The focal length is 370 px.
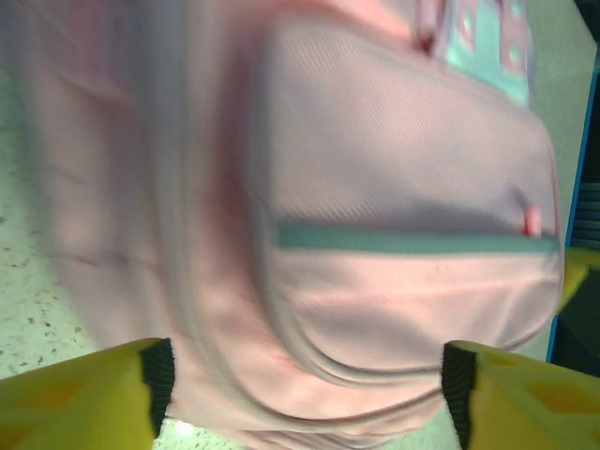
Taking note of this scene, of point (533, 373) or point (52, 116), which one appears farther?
point (52, 116)

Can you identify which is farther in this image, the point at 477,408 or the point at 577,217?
the point at 577,217

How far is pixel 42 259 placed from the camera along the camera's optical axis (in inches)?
6.61

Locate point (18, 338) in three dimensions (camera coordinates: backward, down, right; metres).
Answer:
(-0.165, 0.052, -0.129)

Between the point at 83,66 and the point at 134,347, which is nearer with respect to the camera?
the point at 134,347

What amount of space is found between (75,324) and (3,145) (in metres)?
0.088

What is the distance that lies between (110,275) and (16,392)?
12.2 cm

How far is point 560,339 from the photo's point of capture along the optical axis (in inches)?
27.65

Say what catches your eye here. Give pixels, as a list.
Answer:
- backpack [394, 169]

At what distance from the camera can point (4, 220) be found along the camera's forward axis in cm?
15.8

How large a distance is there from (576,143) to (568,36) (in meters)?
0.186

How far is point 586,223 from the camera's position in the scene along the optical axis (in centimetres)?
69.6

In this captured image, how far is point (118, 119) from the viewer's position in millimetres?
172

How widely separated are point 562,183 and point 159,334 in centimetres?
69.1

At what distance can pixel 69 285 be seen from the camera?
17.6 centimetres

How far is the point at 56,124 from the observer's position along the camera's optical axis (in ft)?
0.545

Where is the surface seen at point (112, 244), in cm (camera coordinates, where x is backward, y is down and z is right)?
(-17.7, 1.0, -9.1)

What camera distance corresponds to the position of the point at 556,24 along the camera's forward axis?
535mm
